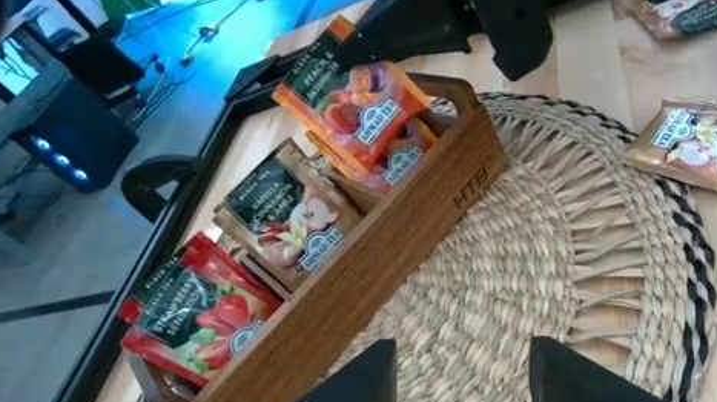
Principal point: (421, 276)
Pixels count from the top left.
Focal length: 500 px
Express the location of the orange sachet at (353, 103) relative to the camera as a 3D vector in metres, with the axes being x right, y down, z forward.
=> [-0.040, -0.105, 0.301]
